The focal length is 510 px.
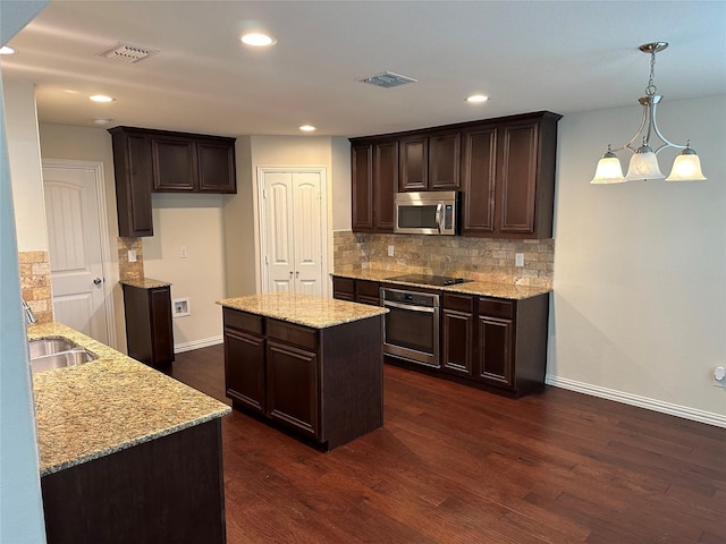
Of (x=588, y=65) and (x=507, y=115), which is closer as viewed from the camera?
(x=588, y=65)

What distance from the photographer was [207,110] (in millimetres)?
4043

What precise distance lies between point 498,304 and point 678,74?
207 cm

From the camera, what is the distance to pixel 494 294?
4.36 meters

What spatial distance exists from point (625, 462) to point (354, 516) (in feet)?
5.87

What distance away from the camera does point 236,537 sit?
2.50m

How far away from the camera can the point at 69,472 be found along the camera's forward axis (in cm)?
160

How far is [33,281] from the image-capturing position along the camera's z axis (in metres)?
3.27

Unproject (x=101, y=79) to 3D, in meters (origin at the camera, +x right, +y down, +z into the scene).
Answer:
(-1.58, -1.16, 3.08)

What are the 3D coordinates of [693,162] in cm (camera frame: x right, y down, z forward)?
(159, -53, 245)

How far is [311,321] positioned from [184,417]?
1.45m

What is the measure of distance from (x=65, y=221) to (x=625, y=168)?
5.01 metres

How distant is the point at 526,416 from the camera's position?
3.94m

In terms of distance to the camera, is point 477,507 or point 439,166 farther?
point 439,166

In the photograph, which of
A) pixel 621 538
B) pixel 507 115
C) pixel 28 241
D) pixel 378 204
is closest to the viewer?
pixel 621 538

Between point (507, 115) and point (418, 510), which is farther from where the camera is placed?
point (507, 115)

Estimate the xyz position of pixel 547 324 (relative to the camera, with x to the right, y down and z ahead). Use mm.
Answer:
(1672, 478, 4621)

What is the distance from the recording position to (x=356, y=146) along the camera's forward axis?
5785 mm

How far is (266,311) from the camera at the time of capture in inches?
141

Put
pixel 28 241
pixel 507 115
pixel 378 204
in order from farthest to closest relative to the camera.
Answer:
pixel 378 204, pixel 507 115, pixel 28 241

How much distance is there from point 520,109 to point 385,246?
242 cm

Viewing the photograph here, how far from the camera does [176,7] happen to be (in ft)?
6.45

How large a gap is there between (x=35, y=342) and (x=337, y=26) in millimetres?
2453
